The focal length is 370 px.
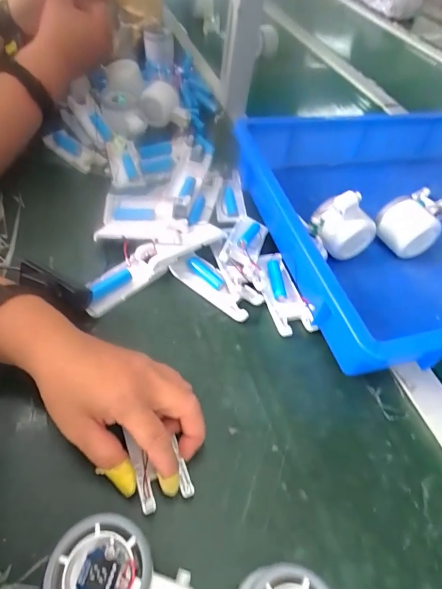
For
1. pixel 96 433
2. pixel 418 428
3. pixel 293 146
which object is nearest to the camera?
pixel 96 433

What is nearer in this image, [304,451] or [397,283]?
[304,451]

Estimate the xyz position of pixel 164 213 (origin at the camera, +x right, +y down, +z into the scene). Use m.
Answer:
(-0.068, -0.097, 0.438)

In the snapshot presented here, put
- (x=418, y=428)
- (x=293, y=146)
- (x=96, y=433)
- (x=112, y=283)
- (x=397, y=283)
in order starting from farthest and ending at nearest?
(x=293, y=146) > (x=397, y=283) > (x=112, y=283) > (x=418, y=428) > (x=96, y=433)

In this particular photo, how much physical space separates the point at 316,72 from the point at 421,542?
2.773 feet

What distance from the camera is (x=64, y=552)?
214 mm

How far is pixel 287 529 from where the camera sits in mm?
282

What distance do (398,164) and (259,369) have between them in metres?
0.44

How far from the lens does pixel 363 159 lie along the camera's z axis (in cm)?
55.7

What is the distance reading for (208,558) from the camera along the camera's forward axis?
266mm

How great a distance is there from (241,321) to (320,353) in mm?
86

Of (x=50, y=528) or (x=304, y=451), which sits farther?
(x=304, y=451)

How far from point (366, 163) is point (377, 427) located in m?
0.40

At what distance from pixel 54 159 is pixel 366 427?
519mm

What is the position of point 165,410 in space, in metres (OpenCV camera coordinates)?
(-0.043, 0.088, 0.280)

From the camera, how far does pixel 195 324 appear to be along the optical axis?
380 millimetres

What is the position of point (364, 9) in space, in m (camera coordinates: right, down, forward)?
(0.475, -0.945, 1.215)

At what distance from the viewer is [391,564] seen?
273mm

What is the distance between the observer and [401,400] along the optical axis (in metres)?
0.35

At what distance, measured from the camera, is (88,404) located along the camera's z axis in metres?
0.26

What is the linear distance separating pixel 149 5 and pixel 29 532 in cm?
90.4

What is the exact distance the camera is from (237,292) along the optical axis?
390 millimetres

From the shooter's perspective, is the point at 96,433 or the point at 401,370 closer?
the point at 96,433
